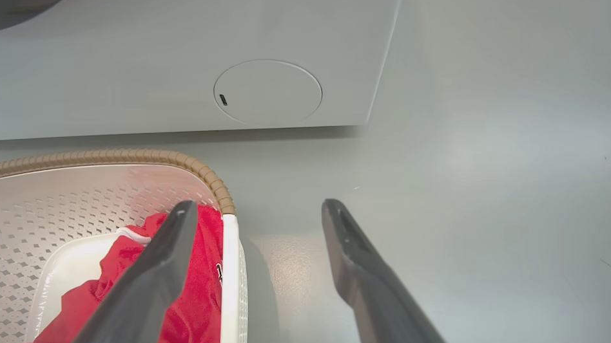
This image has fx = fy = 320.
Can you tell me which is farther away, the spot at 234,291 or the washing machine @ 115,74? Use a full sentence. Comparing how far the spot at 234,291 and the washing machine @ 115,74 are from the camera, the farther is the washing machine @ 115,74.
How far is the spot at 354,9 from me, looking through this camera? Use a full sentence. In camera coordinates, the spot at 354,9 has a depth of 27.2 cm.
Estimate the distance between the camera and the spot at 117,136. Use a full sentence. Along the camera's viewing axis, the spot at 117,136 is 42.5 cm out.
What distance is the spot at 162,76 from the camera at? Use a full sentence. From the lens, the spot at 162,76 is about 32.0 cm away.
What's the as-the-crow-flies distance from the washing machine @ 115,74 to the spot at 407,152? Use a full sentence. The distance of the washing machine @ 115,74 from the spot at 407,152 is about 33.7 cm.
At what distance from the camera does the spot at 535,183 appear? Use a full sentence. The estimated depth of the spot at 535,183 from the camera is 37.6 cm.
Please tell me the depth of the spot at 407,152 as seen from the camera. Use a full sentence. The distance from the camera to the spot at 407,152 comes out to 40.4 cm.
